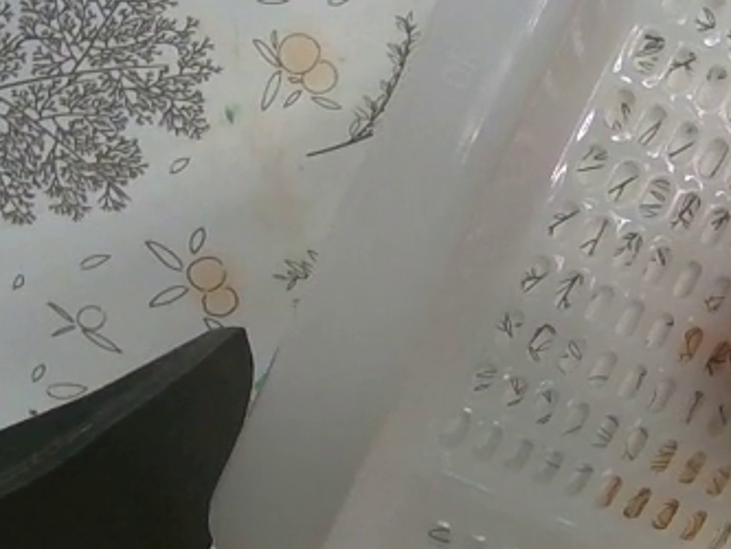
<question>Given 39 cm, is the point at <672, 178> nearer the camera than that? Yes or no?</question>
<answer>yes</answer>
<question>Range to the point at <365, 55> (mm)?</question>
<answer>I'd say 216 mm.</answer>
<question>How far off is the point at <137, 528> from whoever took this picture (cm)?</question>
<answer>It's roughly 11.0 cm from the lens.</answer>
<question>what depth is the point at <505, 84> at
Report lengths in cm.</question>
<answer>It's roughly 11.9 cm from the lens.</answer>
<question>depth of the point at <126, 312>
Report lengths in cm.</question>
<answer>23.3 cm, roughly.</answer>
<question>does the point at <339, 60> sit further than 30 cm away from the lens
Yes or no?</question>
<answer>no</answer>
